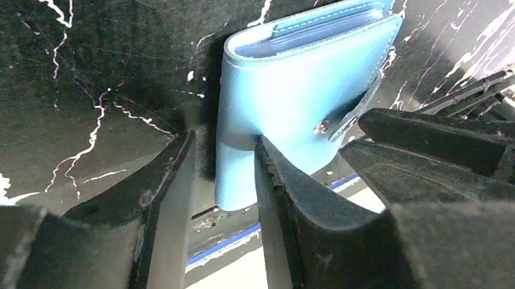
1. Robot, how far forward along the gripper's pointing direction is the card holder at pixel (303, 61) from your fingertips?
7 millimetres
2. How far left or right of the fingertips is the card holder at pixel (303, 61)?
right by 28 millimetres
